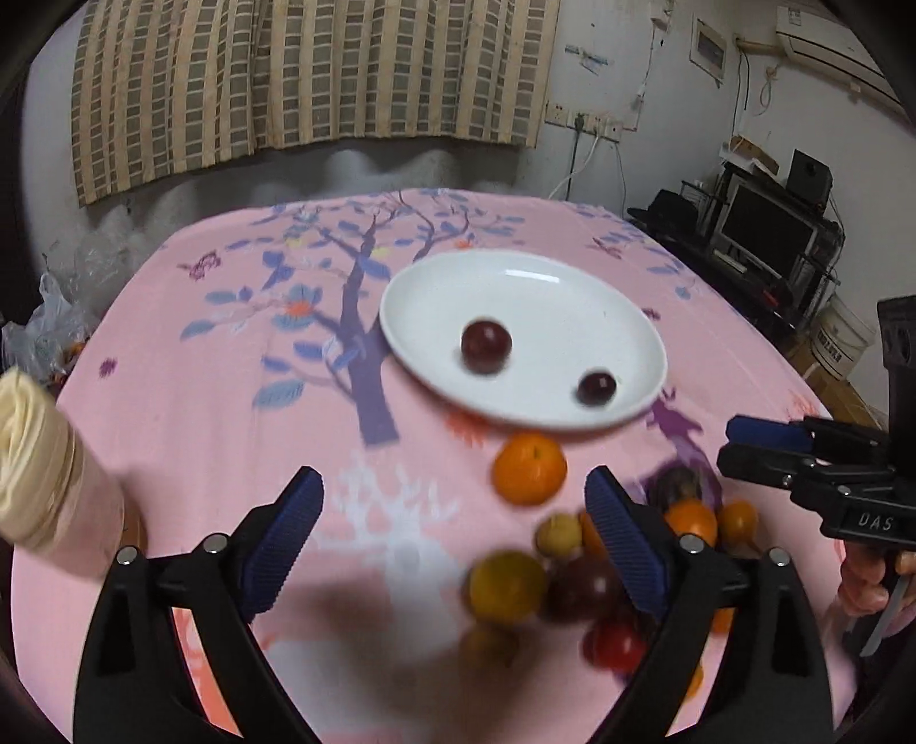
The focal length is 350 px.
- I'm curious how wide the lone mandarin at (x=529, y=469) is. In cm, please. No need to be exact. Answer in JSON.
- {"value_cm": 4}
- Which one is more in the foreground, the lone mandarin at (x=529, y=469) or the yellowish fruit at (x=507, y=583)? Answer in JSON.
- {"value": "yellowish fruit"}
